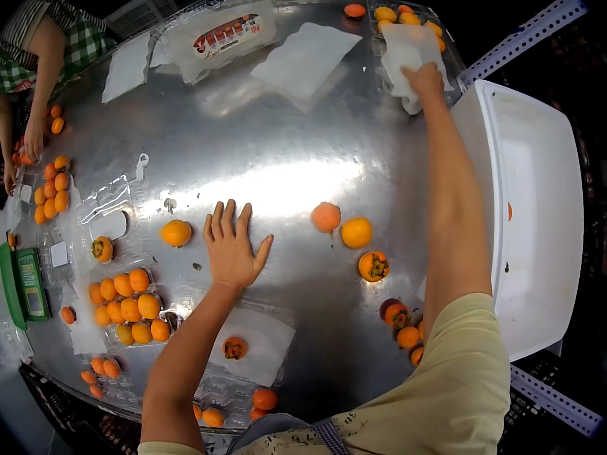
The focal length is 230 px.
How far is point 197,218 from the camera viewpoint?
0.398 m

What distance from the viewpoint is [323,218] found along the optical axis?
14.70 inches

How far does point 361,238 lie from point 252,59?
0.437 metres

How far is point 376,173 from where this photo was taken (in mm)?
411

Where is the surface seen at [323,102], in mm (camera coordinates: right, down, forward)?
(39, -238, 399)

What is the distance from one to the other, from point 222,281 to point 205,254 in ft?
0.229

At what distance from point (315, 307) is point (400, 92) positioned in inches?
17.64

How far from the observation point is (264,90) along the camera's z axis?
395mm

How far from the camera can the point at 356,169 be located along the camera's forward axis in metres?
0.408

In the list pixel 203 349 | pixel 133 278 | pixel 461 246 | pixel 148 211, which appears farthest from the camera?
pixel 148 211

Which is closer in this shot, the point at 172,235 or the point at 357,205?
the point at 172,235

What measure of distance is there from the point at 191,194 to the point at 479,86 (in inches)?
21.08

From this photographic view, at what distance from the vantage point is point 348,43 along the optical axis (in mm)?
351

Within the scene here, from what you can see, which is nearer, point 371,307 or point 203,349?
point 203,349

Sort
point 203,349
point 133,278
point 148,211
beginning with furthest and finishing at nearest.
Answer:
point 148,211
point 133,278
point 203,349

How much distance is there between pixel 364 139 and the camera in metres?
0.410

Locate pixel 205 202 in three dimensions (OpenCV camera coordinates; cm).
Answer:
(-17.9, -4.5, 40.2)

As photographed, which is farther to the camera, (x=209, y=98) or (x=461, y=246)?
(x=209, y=98)

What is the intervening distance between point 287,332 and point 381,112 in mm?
460

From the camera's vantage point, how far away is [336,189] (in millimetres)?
408

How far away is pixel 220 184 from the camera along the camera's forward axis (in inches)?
15.74

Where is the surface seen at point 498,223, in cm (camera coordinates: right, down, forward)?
(27.0, -0.5, 24.0)

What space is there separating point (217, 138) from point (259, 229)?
0.191 m
